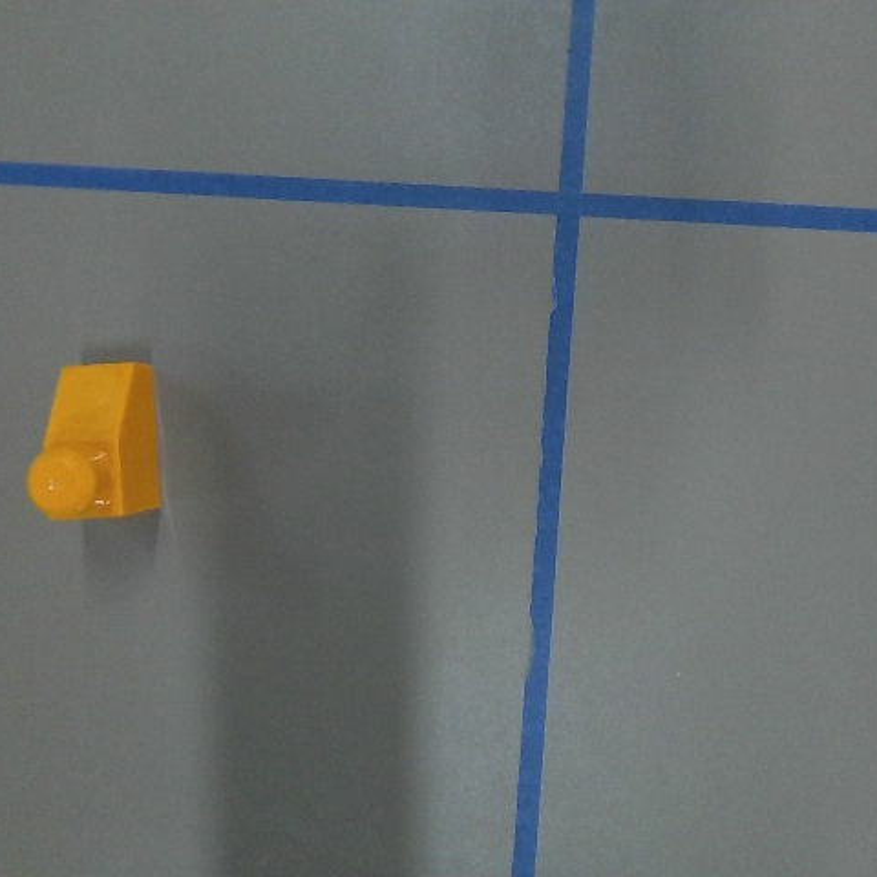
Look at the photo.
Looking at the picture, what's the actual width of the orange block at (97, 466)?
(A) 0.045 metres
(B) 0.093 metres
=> A
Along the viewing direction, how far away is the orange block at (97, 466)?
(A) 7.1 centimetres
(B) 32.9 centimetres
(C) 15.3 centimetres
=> B
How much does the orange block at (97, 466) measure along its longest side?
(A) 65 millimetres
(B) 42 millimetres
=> A
